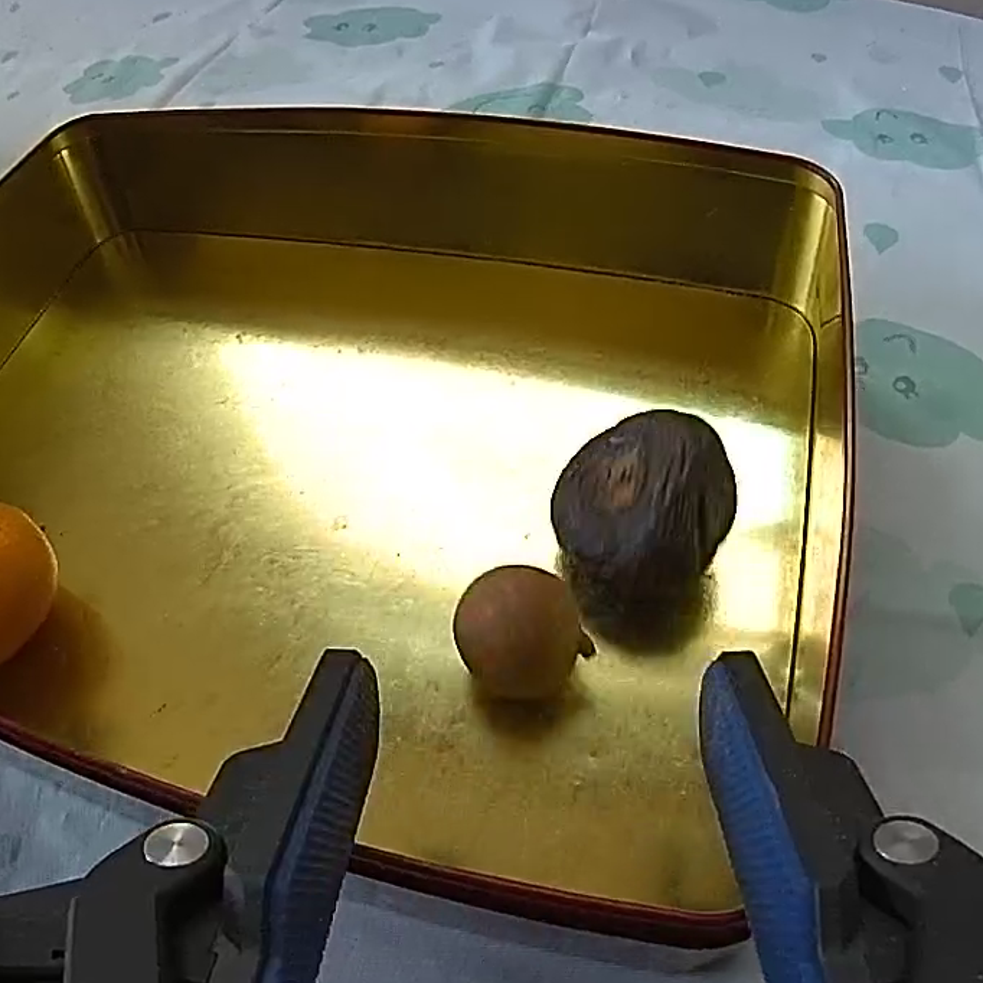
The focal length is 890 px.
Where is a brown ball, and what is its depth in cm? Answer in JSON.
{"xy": [518, 630], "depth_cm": 16.2}
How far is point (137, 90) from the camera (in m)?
0.357
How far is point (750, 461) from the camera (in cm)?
20.9
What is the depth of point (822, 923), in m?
0.067
